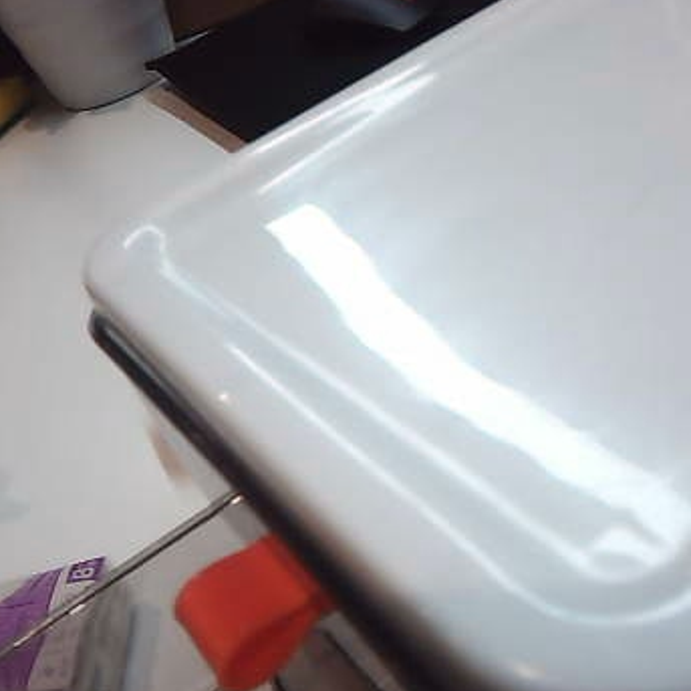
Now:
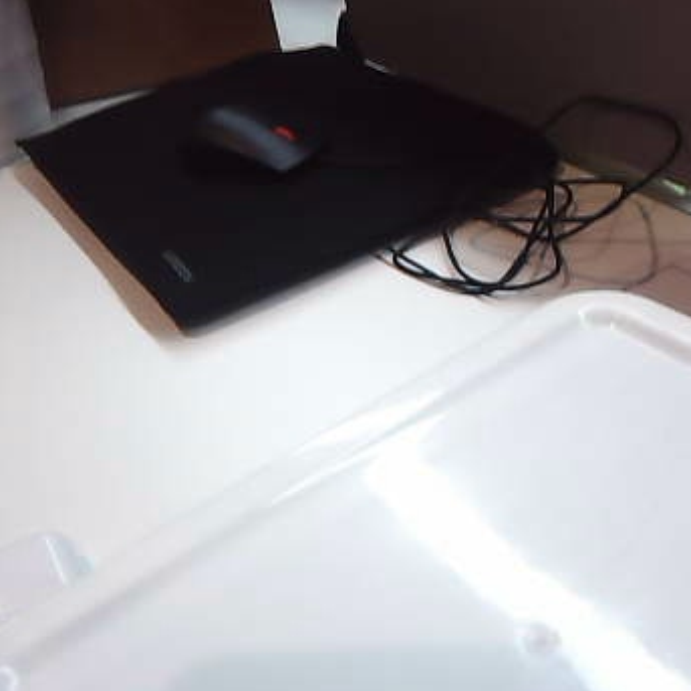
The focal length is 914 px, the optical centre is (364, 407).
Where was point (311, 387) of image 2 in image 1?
hidden
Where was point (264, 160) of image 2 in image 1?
[385, 24]
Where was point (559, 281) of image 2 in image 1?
out of view
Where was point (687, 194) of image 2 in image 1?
out of view
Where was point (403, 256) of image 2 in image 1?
hidden
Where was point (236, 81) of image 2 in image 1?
out of view
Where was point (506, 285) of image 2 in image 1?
hidden
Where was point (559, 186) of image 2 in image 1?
out of view
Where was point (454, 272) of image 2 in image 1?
hidden
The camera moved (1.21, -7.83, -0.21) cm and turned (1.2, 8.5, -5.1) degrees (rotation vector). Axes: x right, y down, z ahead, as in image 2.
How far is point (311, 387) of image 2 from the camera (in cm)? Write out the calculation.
In image 1: hidden, so can't triangulate
Depth ≈ 46.7 cm
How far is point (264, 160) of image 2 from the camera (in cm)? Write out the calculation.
In image 1: (385, 24)
Lens distortion: small
With the camera's turn undone = (385, 24) rotated by (-1.2, -8.5, 5.1) degrees = (283, 42)
Disparity in y = 42 − 160 = -118 px
Pixels from centre = 42 − 407 = -365 px
Depth = (focal length × move down − pixels from centre × move ahead) / disparity = (914 × (-7.83) − (-365) × (-0.21)) / (-118) = (-7156.62 − 76.65) / (-118) = -7233.27 / (-118) = 61.3 cm
